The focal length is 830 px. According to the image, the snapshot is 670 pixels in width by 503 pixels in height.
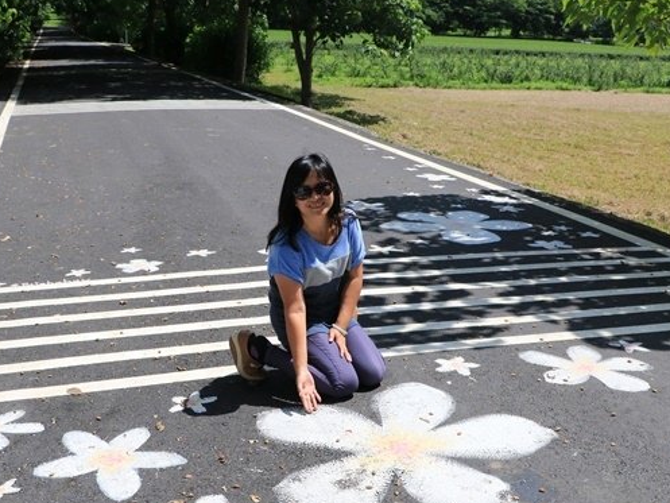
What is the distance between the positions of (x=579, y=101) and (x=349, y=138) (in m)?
26.0

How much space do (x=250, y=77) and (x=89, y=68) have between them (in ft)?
20.6

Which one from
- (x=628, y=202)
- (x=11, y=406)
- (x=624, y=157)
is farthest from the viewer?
(x=624, y=157)

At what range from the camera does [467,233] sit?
314 inches

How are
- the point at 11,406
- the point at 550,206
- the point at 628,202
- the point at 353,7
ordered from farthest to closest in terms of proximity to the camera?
1. the point at 353,7
2. the point at 628,202
3. the point at 550,206
4. the point at 11,406

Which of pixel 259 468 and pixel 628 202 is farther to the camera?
pixel 628 202

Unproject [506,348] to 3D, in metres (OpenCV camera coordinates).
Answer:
(1.06, 0.60, 5.18)

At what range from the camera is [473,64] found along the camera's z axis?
51.0m

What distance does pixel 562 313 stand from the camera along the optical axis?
5836 mm

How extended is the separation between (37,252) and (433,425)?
14.0ft

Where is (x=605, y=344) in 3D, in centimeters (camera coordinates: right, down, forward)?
(171, 59, 528)

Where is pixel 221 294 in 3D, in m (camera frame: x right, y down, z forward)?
(-0.83, 0.32, 6.08)

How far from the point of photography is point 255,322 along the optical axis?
219 inches

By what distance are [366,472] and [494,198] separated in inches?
248

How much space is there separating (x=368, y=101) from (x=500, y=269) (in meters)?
24.5

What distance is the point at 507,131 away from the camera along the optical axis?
22477 mm

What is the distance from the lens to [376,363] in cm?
453

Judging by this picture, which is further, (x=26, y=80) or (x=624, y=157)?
(x=26, y=80)

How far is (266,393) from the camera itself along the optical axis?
4.49m

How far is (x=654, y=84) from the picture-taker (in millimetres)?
51187

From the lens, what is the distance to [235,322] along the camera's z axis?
5533 millimetres

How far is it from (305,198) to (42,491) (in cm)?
188

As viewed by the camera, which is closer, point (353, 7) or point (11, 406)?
point (11, 406)
